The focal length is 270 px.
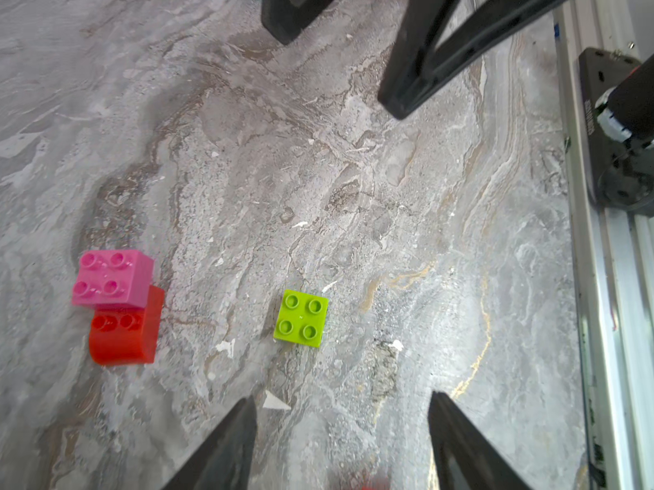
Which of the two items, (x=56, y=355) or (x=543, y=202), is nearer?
(x=56, y=355)

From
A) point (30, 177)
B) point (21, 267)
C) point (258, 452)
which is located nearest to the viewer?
point (258, 452)

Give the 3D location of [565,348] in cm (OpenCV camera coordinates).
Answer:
(18.7, 7.6, 20.3)

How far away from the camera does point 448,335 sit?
0.202m

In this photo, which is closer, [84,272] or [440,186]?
[84,272]

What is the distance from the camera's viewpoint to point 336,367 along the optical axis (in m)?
0.193

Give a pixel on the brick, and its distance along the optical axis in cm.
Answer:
(302,317), 19.3 cm

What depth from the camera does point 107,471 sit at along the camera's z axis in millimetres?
171

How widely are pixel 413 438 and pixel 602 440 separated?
13.8 centimetres

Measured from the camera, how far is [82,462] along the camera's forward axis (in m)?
0.173

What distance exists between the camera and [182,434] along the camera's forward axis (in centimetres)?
17.8

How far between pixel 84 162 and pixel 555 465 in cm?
41.9

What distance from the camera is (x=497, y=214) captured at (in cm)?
24.1

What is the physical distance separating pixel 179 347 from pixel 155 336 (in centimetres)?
1.7

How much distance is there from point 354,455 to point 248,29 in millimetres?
384

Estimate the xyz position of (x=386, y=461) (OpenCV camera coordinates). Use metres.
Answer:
(0.039, 0.132, 0.174)

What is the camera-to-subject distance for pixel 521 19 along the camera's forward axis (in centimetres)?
7.0

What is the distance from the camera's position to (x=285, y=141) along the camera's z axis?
0.850 feet
